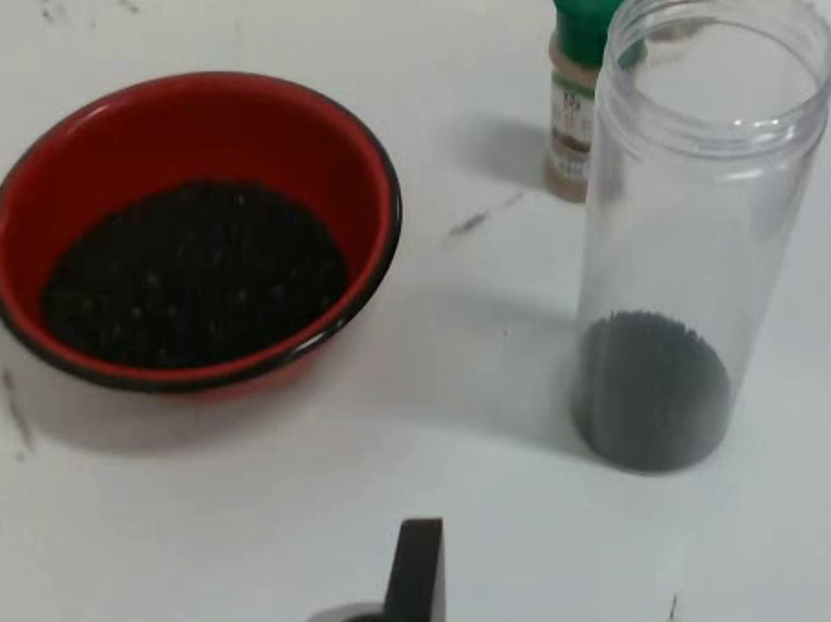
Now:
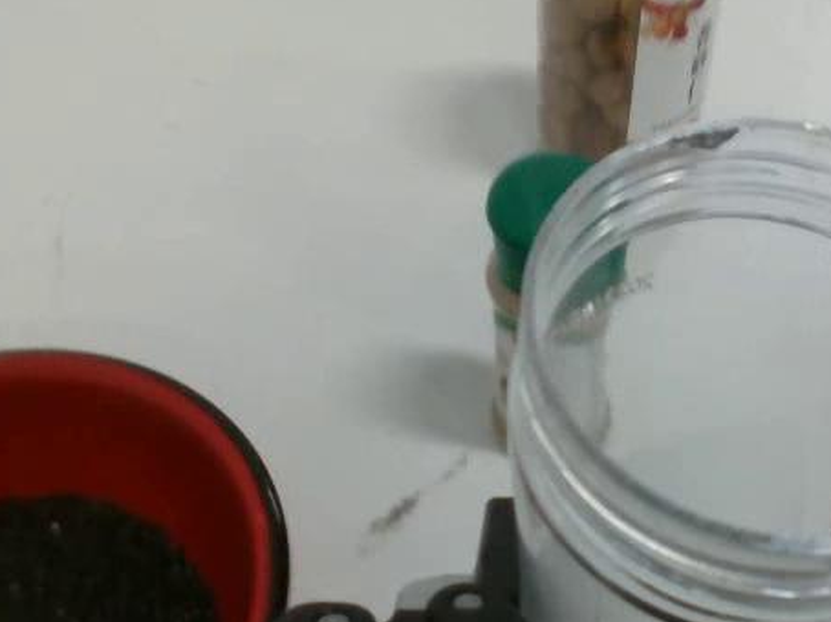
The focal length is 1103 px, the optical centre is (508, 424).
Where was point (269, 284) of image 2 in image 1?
[387, 63]
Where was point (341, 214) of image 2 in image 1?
[443, 17]
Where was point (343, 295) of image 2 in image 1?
[440, 75]
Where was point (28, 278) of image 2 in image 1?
[210, 44]
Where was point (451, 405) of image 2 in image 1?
[513, 157]
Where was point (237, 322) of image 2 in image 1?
[361, 88]
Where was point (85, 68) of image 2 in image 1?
out of view
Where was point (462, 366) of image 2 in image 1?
[524, 132]
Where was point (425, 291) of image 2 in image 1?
[502, 77]
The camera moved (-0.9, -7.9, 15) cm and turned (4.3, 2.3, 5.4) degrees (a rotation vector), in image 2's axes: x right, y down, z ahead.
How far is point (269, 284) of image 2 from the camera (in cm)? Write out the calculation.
Same point in image 1: (387, 63)
Lens distortion: small
Corrected for the turn = (387, 63) rotated by (-4.3, -2.3, -5.4) degrees = (316, 165)
Shift in y = 165 - 284 = -119 px
Pixels from centre = 165 - 424 = -259 px
Depth = (focal length × move down - pixels from centre × move ahead) / shift = (1103 × (-7.9) - (-259) × 15) / (-119) = (-8713.7 - (-3885)) / (-119) = -4828.7 / (-119) = 40.6 cm
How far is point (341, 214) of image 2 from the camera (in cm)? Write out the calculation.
Same point in image 1: (443, 17)
Lens distortion: small
Corrected for the turn = (443, 17) rotated by (-4.3, -2.3, -5.4) degrees = (367, 117)
Shift in y = 117 - 214 = -97 px
Pixels from centre = 117 - 424 = -307 px
Depth = (focal length × move down - pixels from centre × move ahead) / shift = (1103 × (-7.9) - (-307) × 15) / (-97) = (-8713.7 - (-4605)) / (-97) = -4108.7 / (-97) = 42.4 cm
